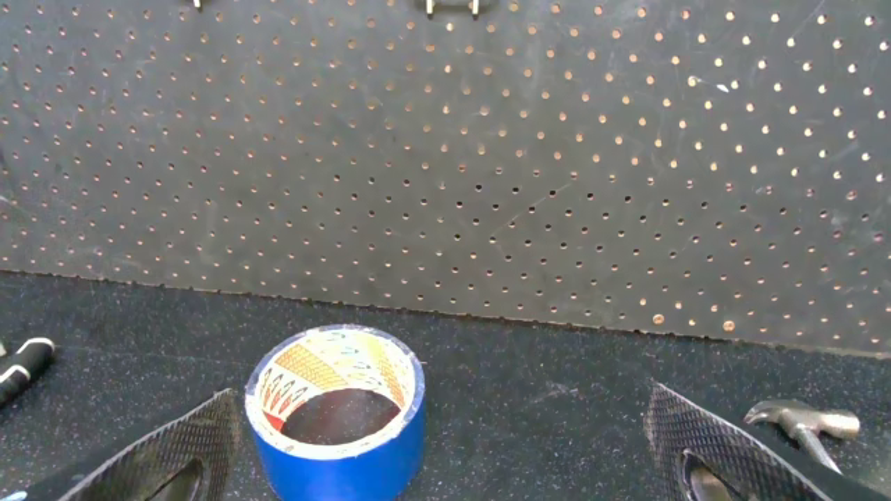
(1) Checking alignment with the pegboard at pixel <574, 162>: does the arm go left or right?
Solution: Right
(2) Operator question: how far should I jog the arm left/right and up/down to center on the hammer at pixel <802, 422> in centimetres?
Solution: 20.5 centimetres to the right, then 13.5 centimetres down
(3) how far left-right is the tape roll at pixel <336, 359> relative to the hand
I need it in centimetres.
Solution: 6.8 centimetres to the left
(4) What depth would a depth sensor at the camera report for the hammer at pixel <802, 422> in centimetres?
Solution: 26.1 centimetres
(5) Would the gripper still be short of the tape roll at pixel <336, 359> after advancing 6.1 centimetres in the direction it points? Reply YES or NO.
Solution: YES
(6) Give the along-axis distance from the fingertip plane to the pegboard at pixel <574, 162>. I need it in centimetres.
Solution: 22.4 centimetres
